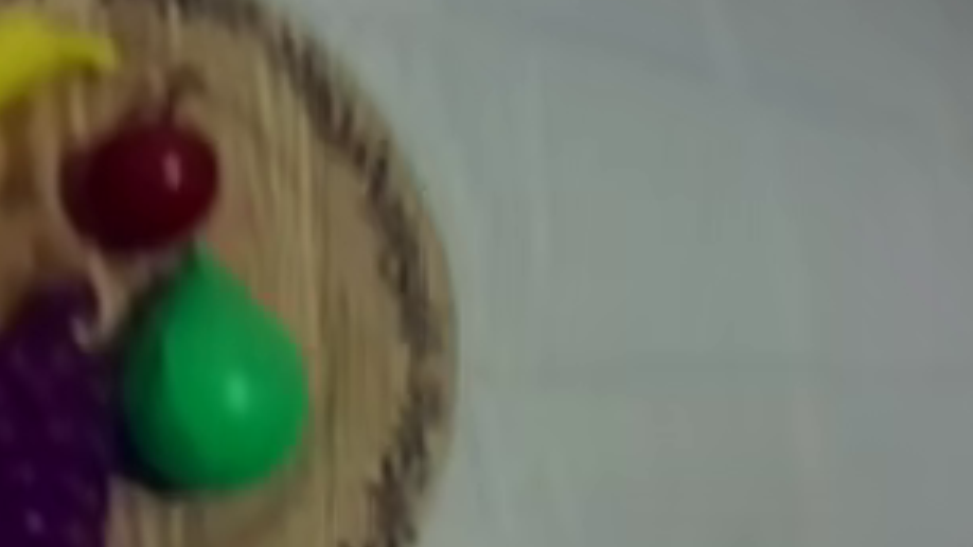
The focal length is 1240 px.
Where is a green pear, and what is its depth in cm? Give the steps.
Pixel: (211, 376)
Endpoints: (140, 321), (281, 463)
Size in the image = √((281 - 140)² + (463 - 321)²) = 200 px
Actual size ≈ 6.9 cm
Distance from the camera = focal length · actual size / size in the image = 1240 · 6.9 / 200 = 42.8 cm
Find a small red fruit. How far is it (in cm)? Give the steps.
Pixel: (144, 182)
Endpoints: (117, 129), (198, 224)
Size in the image = √((198 - 117)² + (224 - 129)²) = 125 px
Actual size ≈ 4.6 cm
Distance from the camera = focal length · actual size / size in the image = 1240 · 4.6 / 125 = 45.6 cm
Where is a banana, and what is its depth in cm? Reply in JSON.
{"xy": [11, 46], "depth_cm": 40.7}
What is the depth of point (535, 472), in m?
0.563
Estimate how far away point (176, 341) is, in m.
0.405
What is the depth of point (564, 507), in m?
0.569
